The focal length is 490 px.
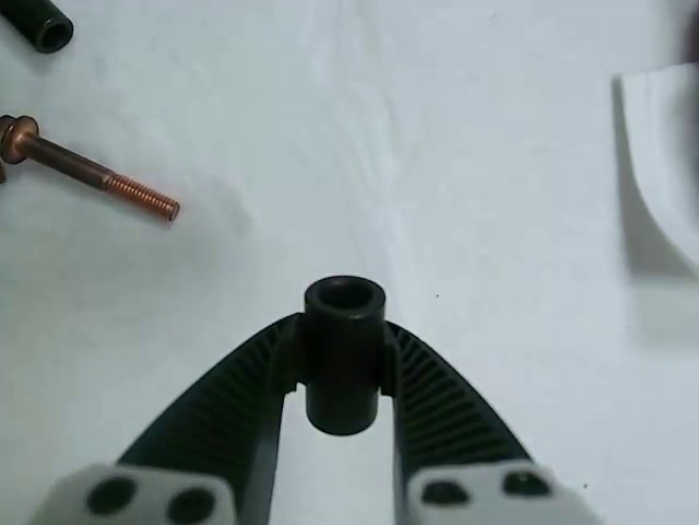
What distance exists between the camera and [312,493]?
0.724 ft

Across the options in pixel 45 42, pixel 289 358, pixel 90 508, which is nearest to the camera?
pixel 90 508

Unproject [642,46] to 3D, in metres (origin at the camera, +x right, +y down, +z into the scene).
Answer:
(0.122, -0.093, 0.213)

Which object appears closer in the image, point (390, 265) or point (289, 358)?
point (289, 358)

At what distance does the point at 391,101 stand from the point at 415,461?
0.164 metres

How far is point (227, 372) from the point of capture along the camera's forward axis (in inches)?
4.29

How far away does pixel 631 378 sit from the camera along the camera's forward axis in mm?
222

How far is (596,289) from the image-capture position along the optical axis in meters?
0.220

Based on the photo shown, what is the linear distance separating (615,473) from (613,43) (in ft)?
0.624

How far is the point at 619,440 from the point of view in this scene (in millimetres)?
223

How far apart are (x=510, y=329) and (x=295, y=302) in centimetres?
9.6

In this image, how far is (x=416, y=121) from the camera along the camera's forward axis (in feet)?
0.698

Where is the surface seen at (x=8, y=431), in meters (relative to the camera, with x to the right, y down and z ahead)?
(-0.154, 0.074, 0.214)

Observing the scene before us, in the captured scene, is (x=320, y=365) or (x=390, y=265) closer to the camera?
(x=320, y=365)

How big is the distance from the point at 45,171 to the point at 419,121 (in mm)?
161

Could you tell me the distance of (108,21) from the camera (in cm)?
20.6

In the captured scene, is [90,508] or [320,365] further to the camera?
[320,365]

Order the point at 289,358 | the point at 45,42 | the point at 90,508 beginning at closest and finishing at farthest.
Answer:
the point at 90,508 < the point at 289,358 < the point at 45,42

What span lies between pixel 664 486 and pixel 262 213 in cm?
22.0

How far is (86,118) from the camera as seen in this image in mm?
208

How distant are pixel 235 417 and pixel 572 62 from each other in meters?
0.202

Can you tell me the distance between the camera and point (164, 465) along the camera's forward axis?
0.081m

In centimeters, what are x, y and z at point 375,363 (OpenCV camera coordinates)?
(0.4, 2.6, 12.7)
